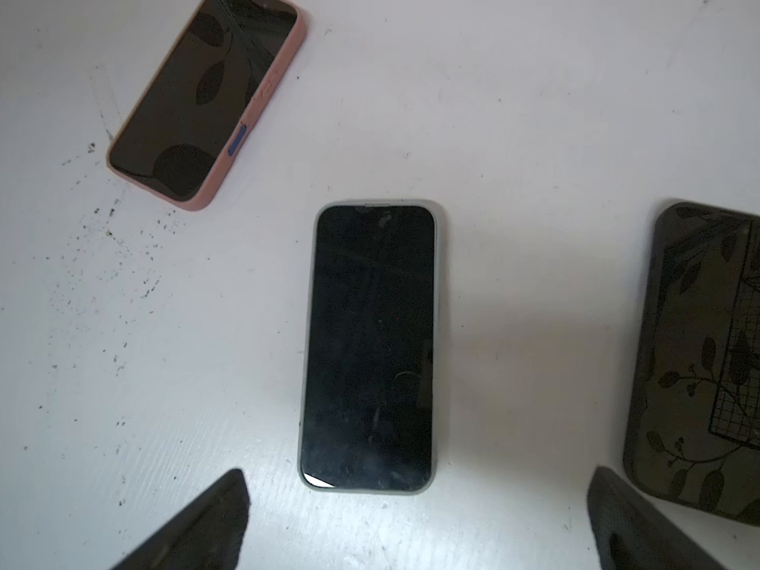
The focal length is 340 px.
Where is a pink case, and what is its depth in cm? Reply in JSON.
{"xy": [212, 182], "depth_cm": 21.5}
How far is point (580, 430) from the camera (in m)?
0.18
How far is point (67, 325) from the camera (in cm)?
21.0
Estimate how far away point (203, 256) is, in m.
0.21
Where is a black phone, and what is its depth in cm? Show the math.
Pixel: (707, 440)
Opposite edges: (700, 509), (740, 212)
Size in pixels = √((740 − 700)² + (509 − 212)²) = 300 px
True size ≈ 15.2 cm
Depth = focal length × true size ÷ size in pixels = 340 × 15.2 ÷ 300 = 17.2 cm
